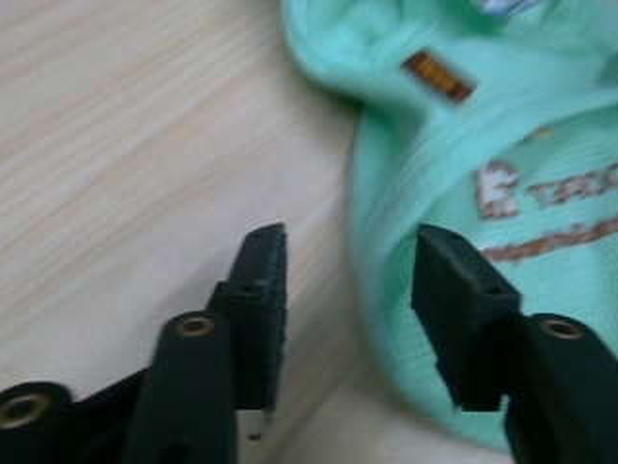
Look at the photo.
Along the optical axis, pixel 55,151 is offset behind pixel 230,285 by 2.6 inches.
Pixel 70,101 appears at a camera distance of 6.0 inches.
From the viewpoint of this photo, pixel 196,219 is 5.4 inches away.
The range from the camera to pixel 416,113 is 5.0 inches.
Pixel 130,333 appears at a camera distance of 4.8 inches.
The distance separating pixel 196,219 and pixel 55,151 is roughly 2.2 inches.
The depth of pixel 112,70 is 6.3 inches.
